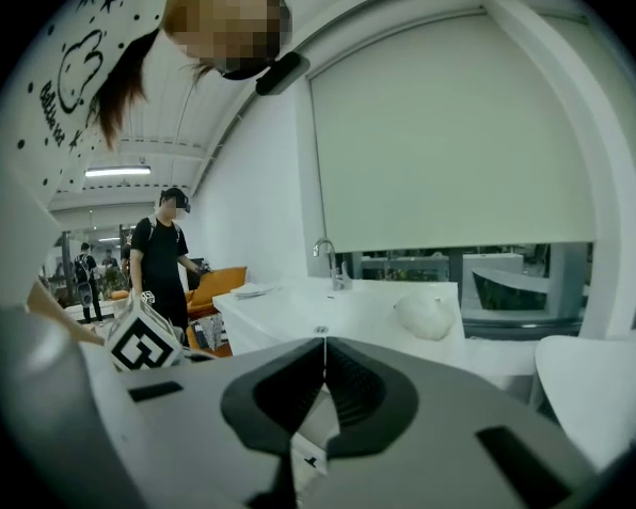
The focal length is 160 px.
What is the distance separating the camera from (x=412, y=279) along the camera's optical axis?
49.31 inches

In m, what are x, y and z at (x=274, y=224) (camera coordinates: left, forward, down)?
(0.323, 1.168, -0.222)

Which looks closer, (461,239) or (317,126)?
(461,239)

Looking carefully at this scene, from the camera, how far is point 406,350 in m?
0.28

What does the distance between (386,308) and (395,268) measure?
3.160 ft

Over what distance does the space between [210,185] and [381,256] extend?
2864 millimetres

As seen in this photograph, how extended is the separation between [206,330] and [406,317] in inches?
48.24

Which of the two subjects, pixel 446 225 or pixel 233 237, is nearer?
pixel 446 225

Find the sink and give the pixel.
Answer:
[336,306]

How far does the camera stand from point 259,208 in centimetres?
129.2

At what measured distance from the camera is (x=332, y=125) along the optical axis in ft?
3.07

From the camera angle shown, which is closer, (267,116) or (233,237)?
(267,116)

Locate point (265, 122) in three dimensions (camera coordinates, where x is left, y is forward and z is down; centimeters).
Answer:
(48.7, 117.6, -118.8)

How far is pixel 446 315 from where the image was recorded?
0.978 ft

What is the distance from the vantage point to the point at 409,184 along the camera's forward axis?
69.2cm

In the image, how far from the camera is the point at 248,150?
1397mm

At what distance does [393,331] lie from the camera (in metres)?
0.37

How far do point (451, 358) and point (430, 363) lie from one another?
0.27 m
